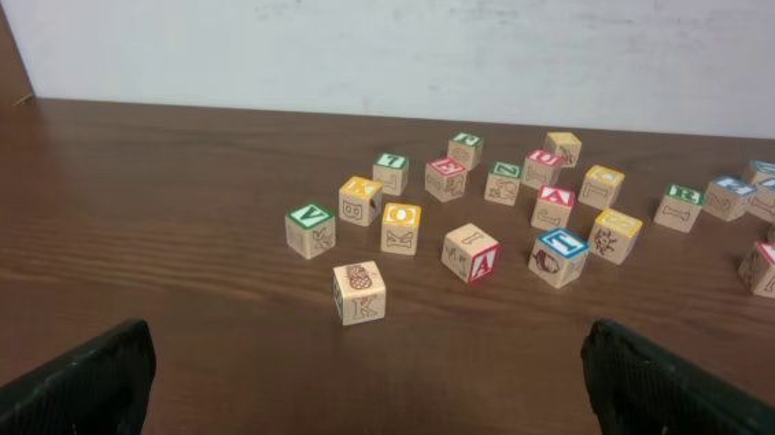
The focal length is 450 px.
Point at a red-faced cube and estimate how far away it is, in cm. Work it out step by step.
Pixel: (556, 201)
Edges: (535, 205), (569, 213)
Span in the image = sqrt((569 - 535)**2 + (213 - 205)**2) = 35 px
Physical span ~ 2.9 cm
Depth = focal length * physical span / span in the image = 450 * 2.9 / 35 = 37.3 cm
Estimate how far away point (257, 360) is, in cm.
28.3
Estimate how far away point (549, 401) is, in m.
0.263
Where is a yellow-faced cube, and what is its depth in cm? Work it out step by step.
Pixel: (399, 228)
Edges: (397, 253), (403, 204)
Span in the image = sqrt((403 - 397)**2 + (253 - 204)**2) = 49 px
Physical span ~ 4.1 cm
Depth = focal length * physical span / span in the image = 450 * 4.1 / 49 = 37.7 cm
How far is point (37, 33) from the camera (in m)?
0.607
